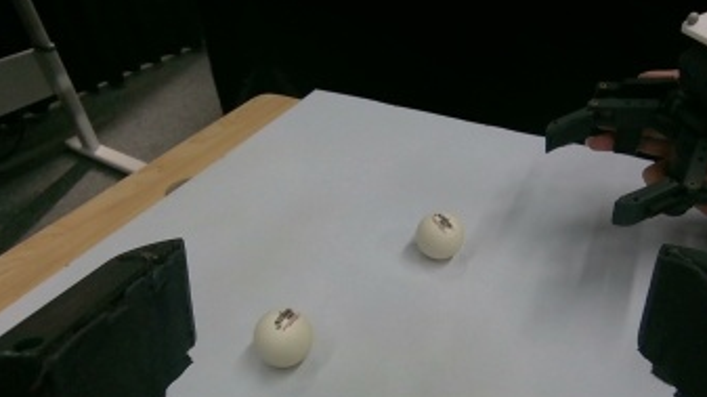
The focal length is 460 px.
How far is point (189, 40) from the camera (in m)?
2.508
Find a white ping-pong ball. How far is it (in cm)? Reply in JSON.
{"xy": [282, 332], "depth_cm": 29.6}
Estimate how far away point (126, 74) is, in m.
2.267
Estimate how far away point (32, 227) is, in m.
1.401
